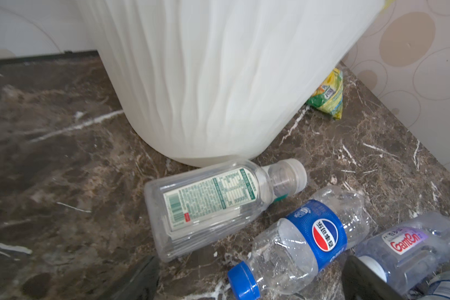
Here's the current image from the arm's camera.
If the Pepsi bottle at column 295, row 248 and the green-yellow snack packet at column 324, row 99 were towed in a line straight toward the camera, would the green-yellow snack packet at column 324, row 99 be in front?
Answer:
no
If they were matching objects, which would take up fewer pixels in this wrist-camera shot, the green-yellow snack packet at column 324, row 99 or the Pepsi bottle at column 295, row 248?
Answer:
the green-yellow snack packet
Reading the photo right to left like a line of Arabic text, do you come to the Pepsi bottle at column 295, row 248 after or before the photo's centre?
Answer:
before
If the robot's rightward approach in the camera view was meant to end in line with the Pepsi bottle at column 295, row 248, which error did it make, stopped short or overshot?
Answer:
stopped short
